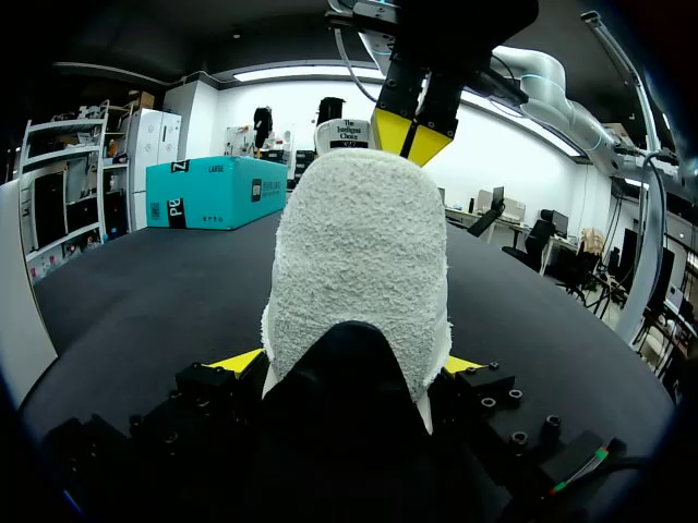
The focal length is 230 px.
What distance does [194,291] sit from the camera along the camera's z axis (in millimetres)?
198

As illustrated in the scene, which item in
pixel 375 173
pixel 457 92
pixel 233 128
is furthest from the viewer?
pixel 233 128

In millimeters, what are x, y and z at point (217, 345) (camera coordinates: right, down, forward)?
(-91, 56, 138)

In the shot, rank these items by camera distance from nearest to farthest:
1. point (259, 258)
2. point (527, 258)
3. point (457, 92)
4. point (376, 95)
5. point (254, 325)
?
point (457, 92)
point (254, 325)
point (259, 258)
point (527, 258)
point (376, 95)

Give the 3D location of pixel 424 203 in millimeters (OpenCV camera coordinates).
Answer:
(25, -20, 68)

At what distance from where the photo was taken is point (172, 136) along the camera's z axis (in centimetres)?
213.5

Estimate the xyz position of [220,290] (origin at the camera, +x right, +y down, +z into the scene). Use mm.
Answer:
(-128, 24, 210)

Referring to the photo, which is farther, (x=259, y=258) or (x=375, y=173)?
(x=259, y=258)

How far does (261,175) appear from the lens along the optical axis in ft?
1.731

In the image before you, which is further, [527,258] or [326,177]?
[527,258]

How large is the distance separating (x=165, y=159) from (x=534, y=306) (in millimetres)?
3640

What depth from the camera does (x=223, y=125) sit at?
287.1 cm

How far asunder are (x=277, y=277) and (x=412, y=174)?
0.180 ft

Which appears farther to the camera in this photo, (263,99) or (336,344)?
(263,99)

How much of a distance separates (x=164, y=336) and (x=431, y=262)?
0.186 metres

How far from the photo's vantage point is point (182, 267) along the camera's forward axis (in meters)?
0.244

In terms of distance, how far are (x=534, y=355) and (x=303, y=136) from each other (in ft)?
11.508

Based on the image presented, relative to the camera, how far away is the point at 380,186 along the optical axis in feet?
0.217

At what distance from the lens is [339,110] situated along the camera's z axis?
200.5cm

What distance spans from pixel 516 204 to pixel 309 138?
3.560m

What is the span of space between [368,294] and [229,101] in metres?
4.318

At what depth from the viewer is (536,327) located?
0.194 m

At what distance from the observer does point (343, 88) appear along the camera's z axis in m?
2.664
